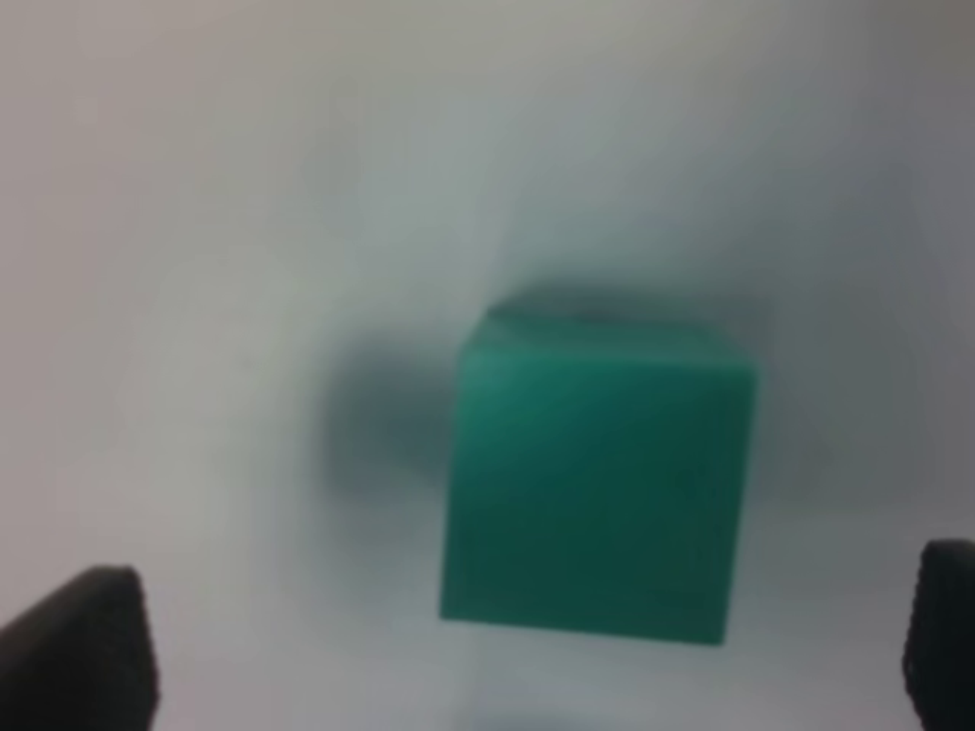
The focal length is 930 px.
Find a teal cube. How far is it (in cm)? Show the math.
Location: (594, 480)
Edge pixels: (452, 448), (744, 476)
Apparent span = √((744 - 452)² + (476 - 448)²) = 293 px
True span ≈ 3.8 cm
Depth = focal length × true span / apparent span = 930 × 3.8 / 293 = 12.1 cm
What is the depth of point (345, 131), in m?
0.146
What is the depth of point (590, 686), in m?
0.159
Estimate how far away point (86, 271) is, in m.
0.151
